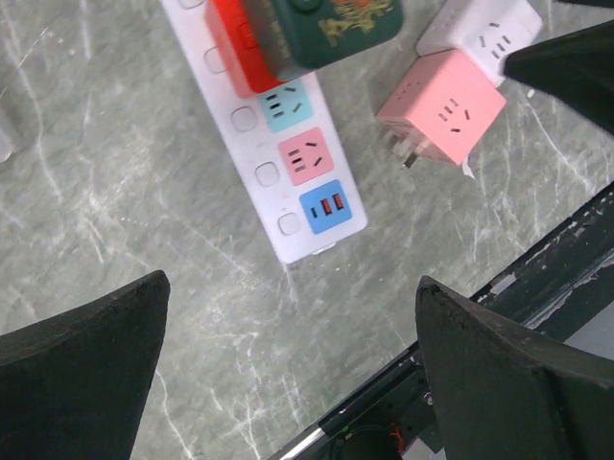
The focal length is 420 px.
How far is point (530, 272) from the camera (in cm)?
42.3
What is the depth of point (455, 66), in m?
0.285
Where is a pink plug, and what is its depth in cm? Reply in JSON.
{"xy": [443, 105], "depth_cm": 29.0}
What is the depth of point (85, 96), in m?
0.290
